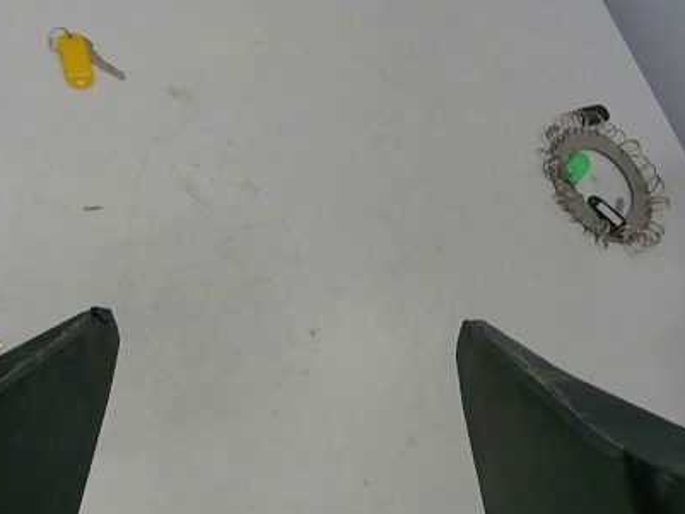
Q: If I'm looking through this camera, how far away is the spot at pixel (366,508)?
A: Approx. 475 millimeters
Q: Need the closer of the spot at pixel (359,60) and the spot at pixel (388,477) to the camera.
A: The spot at pixel (388,477)
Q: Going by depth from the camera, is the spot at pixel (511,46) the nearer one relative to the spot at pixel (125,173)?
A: No
